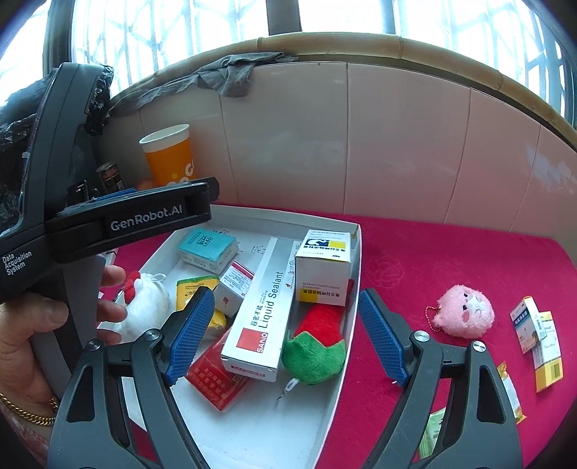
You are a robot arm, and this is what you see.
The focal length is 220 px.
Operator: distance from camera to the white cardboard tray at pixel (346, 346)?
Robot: I'd estimate 6.5 inches.
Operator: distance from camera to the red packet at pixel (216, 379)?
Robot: I'd estimate 6.1 inches.
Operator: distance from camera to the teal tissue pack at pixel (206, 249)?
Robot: I'd estimate 10.9 inches.
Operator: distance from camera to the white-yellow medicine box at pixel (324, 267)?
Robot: I'd estimate 7.7 inches.
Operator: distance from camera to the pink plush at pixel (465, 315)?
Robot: I'd estimate 6.4 inches.
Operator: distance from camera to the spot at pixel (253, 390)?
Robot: I'd estimate 6.6 inches.
